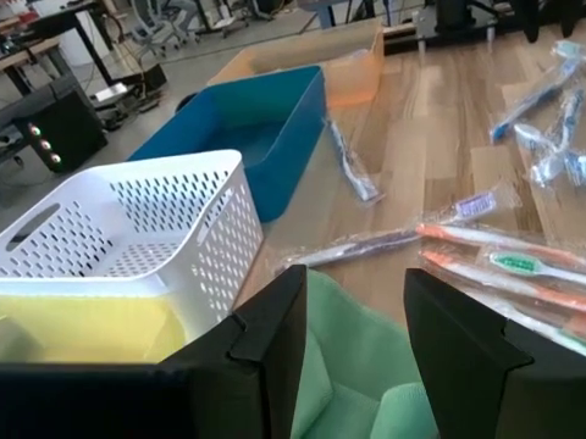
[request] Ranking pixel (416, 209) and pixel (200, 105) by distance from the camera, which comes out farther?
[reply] Pixel (200, 105).
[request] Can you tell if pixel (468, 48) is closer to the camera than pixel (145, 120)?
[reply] Yes.
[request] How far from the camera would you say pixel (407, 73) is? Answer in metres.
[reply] ~0.598 meters.
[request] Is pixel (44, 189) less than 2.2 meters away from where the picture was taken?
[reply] No.
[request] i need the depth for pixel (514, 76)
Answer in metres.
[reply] ~0.488 meters.
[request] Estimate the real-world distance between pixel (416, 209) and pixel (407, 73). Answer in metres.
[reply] ~0.341 meters.
